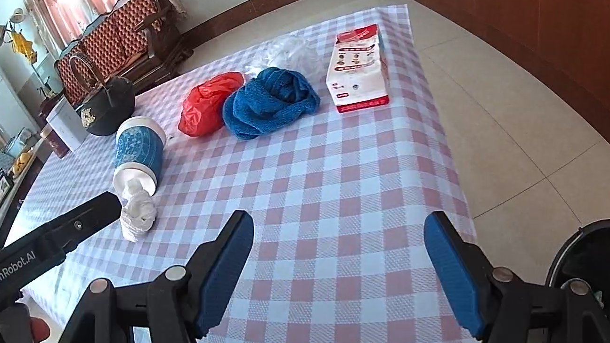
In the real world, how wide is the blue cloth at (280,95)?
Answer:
55 millimetres
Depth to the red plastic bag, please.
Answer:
293 millimetres
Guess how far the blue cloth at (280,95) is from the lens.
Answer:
278 millimetres
